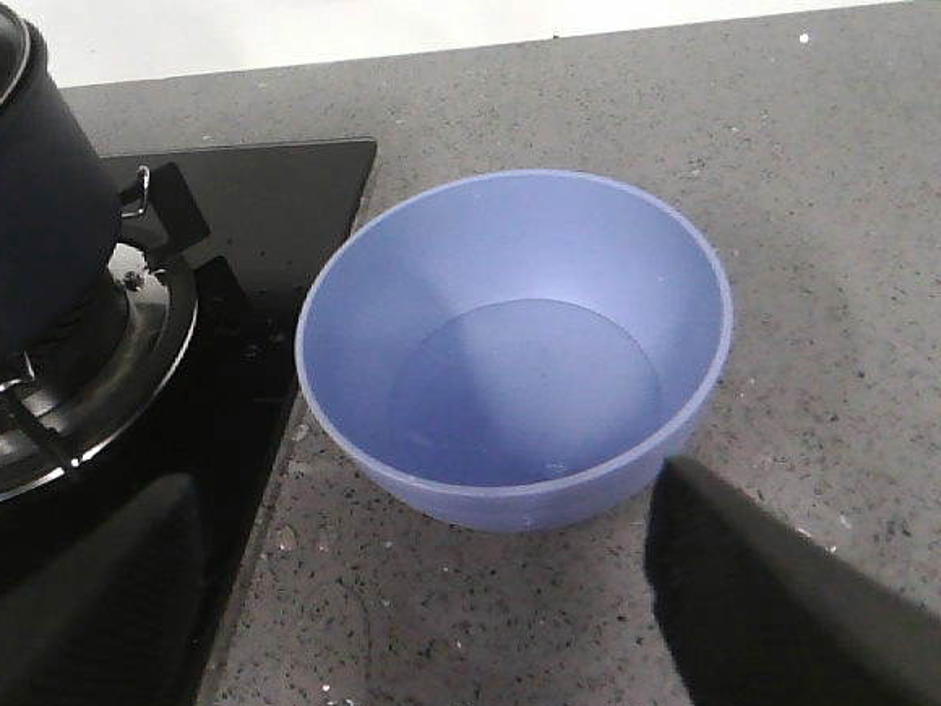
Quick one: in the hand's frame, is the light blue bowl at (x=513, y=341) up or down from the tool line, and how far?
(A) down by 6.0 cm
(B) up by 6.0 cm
A
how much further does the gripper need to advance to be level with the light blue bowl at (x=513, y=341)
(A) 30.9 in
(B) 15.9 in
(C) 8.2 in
C
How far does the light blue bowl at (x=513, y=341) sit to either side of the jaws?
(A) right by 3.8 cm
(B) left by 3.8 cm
A
